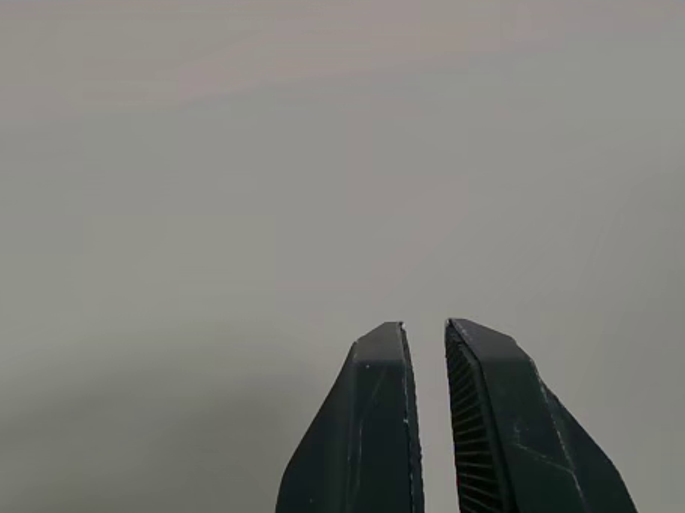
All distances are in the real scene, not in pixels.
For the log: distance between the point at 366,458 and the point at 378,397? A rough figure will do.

9 millimeters

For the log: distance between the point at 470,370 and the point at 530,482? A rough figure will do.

18 millimeters

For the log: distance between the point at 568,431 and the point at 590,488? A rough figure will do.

7 millimeters

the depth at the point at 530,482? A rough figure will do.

60 millimeters

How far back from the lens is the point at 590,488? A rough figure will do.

60 millimeters

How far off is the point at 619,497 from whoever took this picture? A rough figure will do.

60 millimeters

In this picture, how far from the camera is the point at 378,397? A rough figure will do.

70 millimeters

